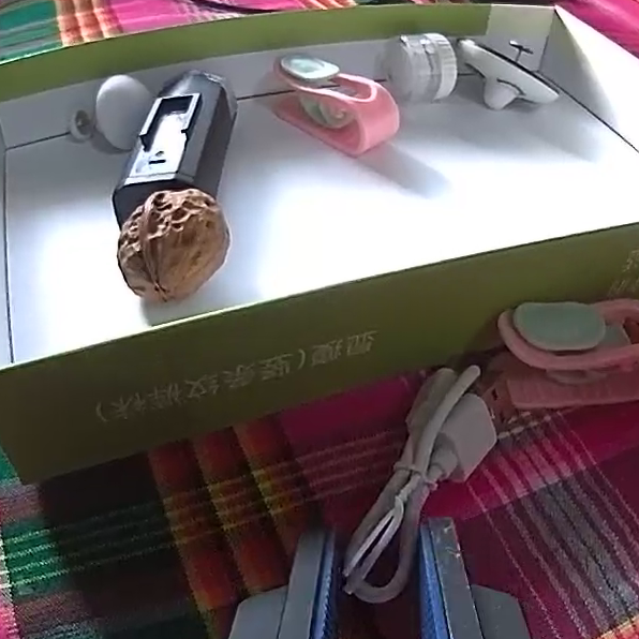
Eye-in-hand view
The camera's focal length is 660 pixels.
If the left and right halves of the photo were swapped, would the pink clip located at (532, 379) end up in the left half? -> yes
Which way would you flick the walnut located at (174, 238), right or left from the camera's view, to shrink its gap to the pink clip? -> right
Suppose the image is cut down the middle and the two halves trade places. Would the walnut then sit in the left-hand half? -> no
